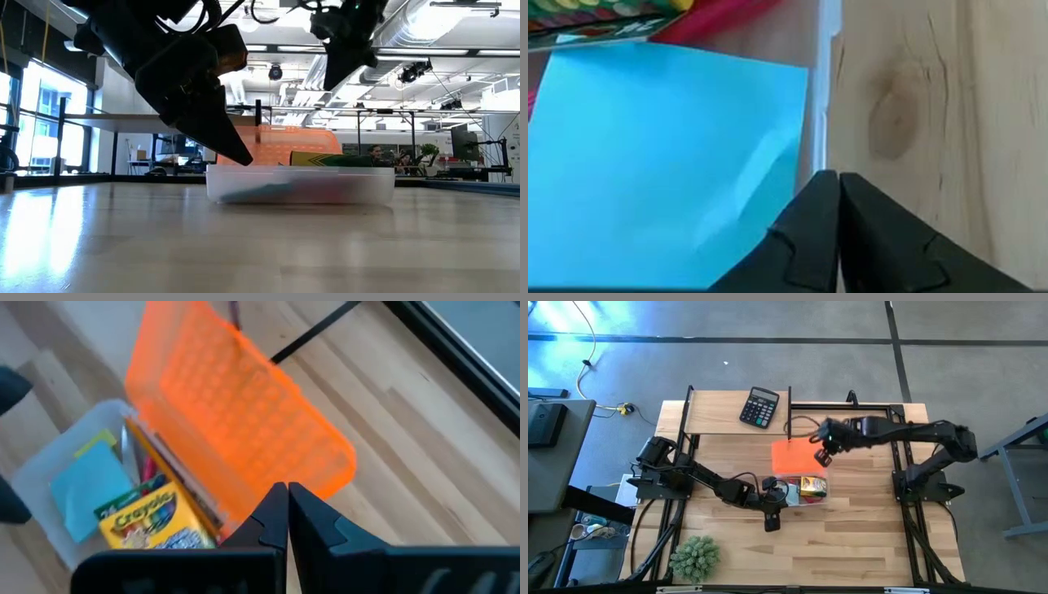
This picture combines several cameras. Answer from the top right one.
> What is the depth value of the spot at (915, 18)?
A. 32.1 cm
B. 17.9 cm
B.
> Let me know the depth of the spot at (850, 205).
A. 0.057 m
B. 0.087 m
B.
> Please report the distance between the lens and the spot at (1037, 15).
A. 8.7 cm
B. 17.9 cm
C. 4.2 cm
B.
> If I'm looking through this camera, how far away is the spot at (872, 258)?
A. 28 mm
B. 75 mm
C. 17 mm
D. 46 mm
B.
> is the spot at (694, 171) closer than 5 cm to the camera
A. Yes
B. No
B.
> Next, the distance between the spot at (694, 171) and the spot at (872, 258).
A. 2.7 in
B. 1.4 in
A.
